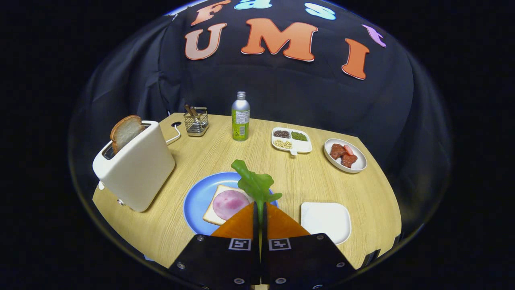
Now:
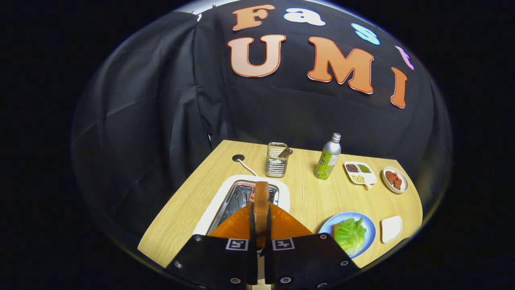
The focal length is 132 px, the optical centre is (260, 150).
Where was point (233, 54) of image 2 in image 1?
[187, 44]
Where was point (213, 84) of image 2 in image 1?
[172, 68]
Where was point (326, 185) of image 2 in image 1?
[240, 146]
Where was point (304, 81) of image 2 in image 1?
[240, 56]
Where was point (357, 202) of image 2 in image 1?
[271, 168]
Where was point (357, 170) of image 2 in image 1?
[288, 136]
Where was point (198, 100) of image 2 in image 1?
[160, 83]
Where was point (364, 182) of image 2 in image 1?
[289, 148]
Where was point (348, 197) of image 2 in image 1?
[259, 159]
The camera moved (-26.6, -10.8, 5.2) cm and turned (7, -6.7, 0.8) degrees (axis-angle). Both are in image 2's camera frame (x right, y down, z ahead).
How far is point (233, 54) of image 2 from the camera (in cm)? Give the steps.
Same point in image 1: (187, 44)
Lens distortion: too large to triangulate
Depth ≈ 52.9 cm
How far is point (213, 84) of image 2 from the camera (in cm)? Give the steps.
Same point in image 1: (172, 68)
Lens distortion: too large to triangulate
Depth ≈ 68.8 cm
